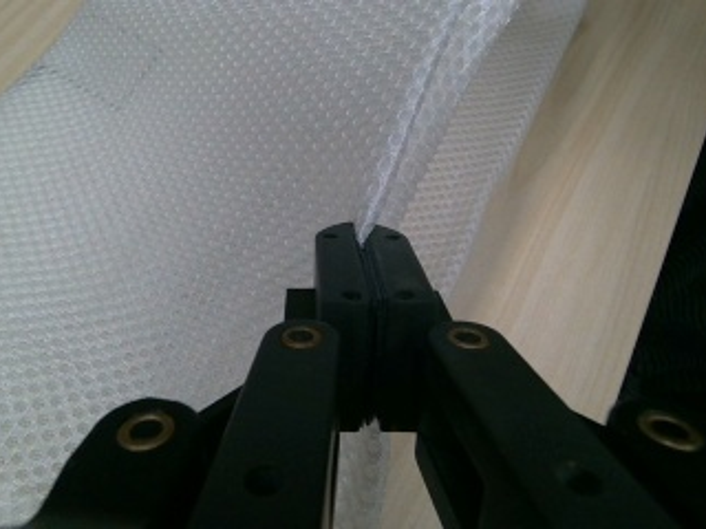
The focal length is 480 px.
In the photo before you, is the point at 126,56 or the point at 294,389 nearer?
the point at 294,389

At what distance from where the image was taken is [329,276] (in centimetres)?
9.4

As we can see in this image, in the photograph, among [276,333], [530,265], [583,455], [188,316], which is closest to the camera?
[583,455]

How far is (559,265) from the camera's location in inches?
7.61

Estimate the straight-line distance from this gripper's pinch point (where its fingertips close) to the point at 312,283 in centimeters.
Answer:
6.0

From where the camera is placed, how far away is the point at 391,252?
0.346ft

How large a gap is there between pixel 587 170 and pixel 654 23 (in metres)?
0.10

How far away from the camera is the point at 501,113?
0.688 feet

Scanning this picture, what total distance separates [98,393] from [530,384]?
0.14 m

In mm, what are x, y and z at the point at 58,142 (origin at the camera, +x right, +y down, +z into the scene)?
(-121, -50, 189)

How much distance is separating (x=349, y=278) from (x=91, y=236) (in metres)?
0.13

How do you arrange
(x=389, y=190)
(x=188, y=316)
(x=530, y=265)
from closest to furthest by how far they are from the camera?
1. (x=389, y=190)
2. (x=188, y=316)
3. (x=530, y=265)

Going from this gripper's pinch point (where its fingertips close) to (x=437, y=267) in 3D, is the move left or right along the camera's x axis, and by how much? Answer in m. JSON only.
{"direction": "right", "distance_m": 0.029}

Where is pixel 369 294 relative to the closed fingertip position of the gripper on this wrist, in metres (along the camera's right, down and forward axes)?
(0.000, -0.002, -0.025)

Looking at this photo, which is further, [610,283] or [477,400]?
[610,283]

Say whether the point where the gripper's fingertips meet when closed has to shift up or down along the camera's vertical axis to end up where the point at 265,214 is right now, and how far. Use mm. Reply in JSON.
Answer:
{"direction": "up", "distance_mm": 26}

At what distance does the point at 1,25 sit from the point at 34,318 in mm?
143

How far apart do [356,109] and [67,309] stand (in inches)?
5.07

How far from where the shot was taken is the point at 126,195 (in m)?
0.18

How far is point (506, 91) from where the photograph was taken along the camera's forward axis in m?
0.21

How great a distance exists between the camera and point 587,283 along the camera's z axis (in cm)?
19.2

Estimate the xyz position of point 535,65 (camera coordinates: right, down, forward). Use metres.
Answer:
(0.082, -0.091, 0.221)

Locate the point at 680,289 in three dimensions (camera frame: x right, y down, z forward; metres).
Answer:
(0.141, 0.011, 0.214)

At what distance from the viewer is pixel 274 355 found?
0.07 metres

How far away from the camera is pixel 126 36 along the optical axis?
0.20 metres

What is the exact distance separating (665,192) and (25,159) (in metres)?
0.27

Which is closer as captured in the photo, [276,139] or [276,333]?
[276,333]
